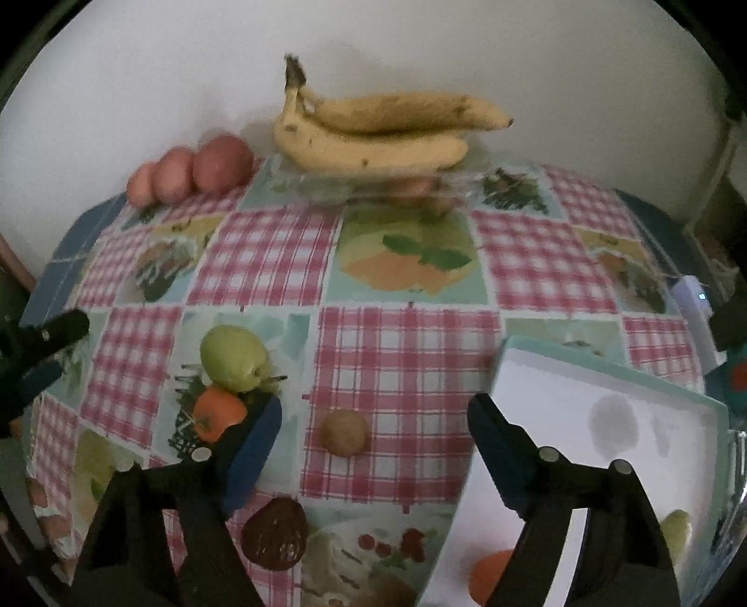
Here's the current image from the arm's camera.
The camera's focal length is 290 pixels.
How wide should I open the fingers to get around the small brown kiwi at 346,432?
2.6 cm.
Please tell me the depth of the checked tablecloth at 402,336 as seen from the camera.
18.3 cm.
How far away does the small brown kiwi at 346,432 sit from the point where this was shot?
13.9 cm.
Which one is closer up, the orange at 217,416 or the dark brown fruit at 276,537?
The dark brown fruit.
